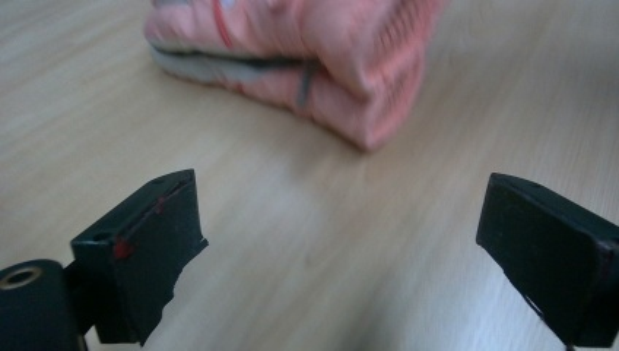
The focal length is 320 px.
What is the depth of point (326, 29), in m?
0.15
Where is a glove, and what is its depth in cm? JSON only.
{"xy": [321, 56], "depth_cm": 16.1}
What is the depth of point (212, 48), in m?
0.20
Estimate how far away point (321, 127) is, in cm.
20.4
